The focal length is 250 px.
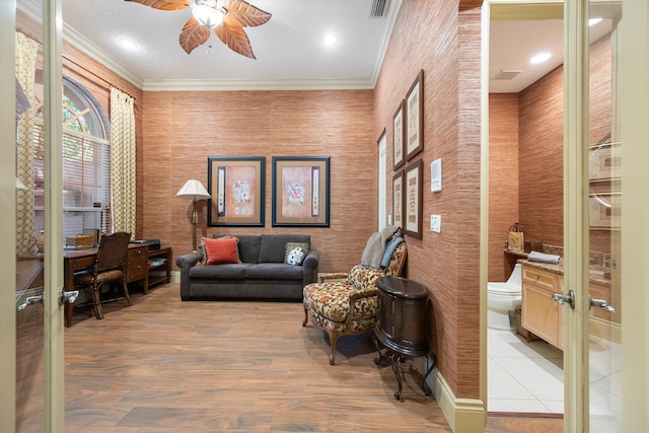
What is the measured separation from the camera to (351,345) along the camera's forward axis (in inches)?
97.8

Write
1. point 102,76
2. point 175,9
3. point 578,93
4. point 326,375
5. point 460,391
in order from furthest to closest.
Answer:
point 102,76 > point 175,9 > point 326,375 > point 460,391 > point 578,93

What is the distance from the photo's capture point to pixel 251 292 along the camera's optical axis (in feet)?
12.2

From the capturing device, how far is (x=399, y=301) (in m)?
1.73

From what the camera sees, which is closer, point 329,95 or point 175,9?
point 175,9

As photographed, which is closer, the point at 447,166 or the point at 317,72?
the point at 447,166

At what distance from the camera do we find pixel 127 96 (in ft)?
13.6

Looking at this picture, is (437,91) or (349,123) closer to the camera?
(437,91)

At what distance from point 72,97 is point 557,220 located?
6.52 metres

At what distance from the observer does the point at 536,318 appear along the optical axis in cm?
238

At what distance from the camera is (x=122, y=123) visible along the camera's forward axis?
4.04 metres

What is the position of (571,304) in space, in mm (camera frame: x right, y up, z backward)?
(970, -347, -998)

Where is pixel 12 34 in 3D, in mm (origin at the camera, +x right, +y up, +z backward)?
(-1001, 583, -815)

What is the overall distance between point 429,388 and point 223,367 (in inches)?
63.2

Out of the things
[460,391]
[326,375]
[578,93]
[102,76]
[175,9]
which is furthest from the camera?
[102,76]

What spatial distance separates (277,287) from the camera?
3.72 m

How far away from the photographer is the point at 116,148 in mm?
3943

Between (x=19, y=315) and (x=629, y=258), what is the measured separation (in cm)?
195

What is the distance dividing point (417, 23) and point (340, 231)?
3054 mm

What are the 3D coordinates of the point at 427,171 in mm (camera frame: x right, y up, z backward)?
(766, 332, -1889)

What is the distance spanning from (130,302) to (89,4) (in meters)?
3.62

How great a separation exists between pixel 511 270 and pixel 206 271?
430cm

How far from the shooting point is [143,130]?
4.53 metres
